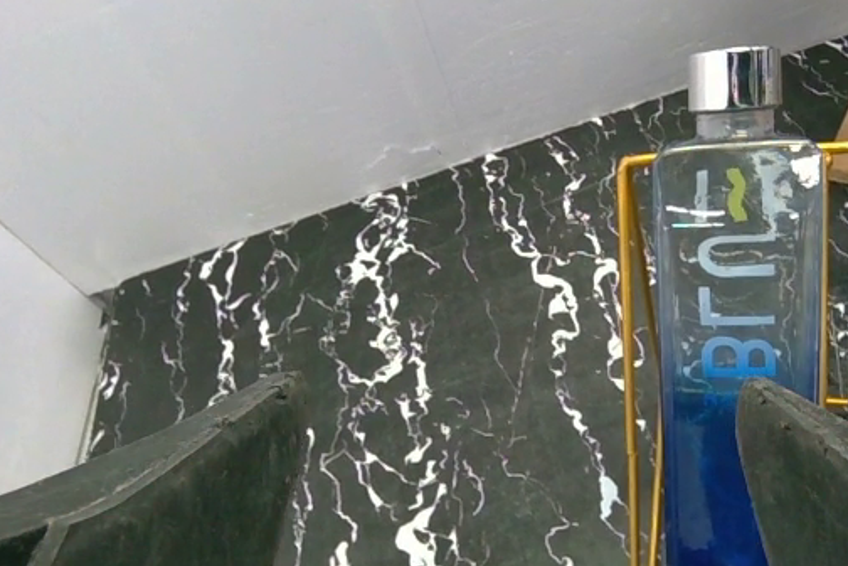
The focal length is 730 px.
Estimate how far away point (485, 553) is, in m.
0.45
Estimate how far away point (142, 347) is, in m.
0.63
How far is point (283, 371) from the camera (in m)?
0.58
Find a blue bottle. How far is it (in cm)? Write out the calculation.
Location: (739, 181)
Edge pixels: (662, 378), (820, 373)
Size in pixels = sqrt((820 - 662)^2 + (378 - 373)^2) = 158 px
Physical size: about 6.2 cm
Distance from the camera = focal length * physical size / size in pixels = 730 * 6.2 / 158 = 28.6 cm
